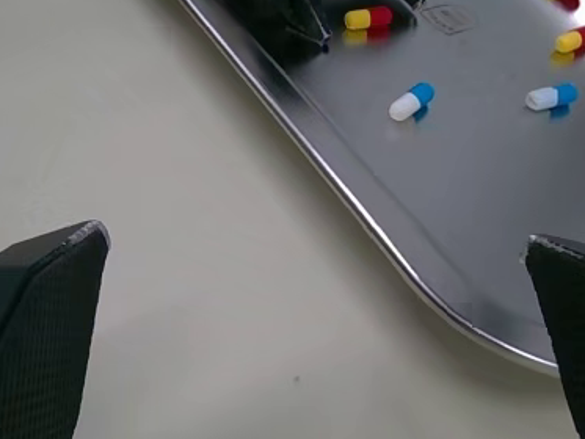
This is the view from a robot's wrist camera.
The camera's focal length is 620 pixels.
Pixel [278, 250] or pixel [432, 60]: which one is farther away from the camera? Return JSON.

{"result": "pixel [432, 60]"}

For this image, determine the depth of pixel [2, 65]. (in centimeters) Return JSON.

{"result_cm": 21.4}

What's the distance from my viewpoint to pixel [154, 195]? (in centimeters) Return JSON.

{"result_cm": 18.1}

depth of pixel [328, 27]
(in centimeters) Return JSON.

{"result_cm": 24.4}

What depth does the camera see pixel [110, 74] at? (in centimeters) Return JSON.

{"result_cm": 21.5}

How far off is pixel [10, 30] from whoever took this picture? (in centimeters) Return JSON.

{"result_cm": 22.7}

